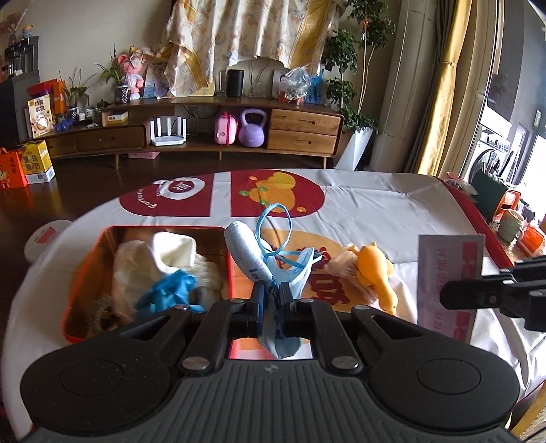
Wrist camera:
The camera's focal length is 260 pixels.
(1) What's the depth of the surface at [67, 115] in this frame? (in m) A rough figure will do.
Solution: 1.4 m
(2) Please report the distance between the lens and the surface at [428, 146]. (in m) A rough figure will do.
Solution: 1.5 m
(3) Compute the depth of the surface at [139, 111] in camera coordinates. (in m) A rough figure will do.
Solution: 1.5 m
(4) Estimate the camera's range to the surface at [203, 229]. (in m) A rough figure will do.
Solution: 0.3 m
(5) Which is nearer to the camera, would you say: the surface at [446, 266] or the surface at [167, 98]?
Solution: The surface at [446, 266]
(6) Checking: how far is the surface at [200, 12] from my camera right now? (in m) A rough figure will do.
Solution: 1.2 m
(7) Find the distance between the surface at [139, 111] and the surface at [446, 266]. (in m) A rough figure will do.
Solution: 1.9 m
